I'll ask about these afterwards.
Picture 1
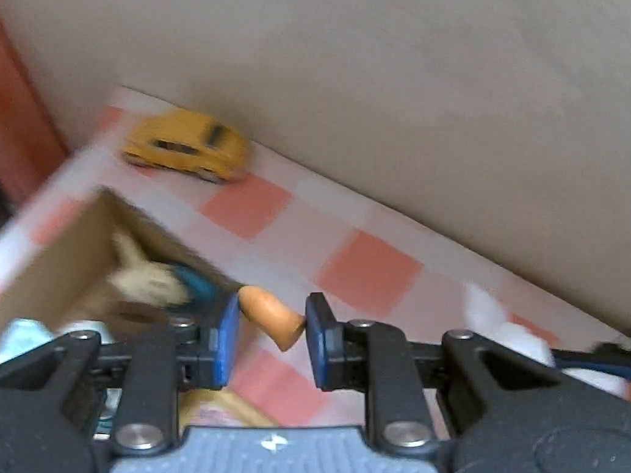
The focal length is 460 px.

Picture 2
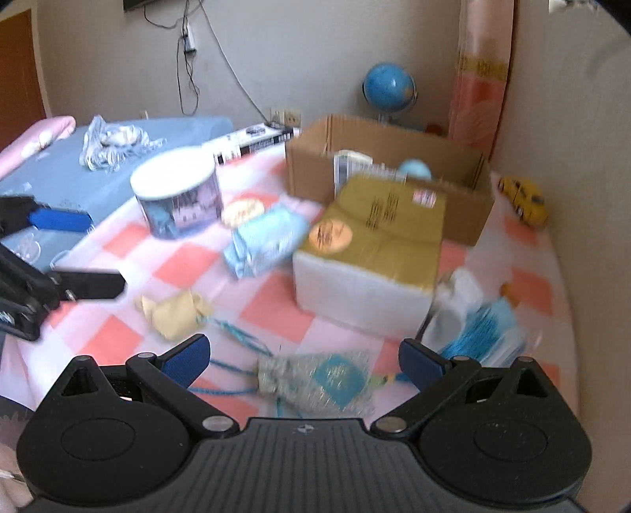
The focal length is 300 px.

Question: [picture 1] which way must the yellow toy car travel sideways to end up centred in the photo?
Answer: Right.

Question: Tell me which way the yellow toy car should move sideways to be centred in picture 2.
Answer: Left.

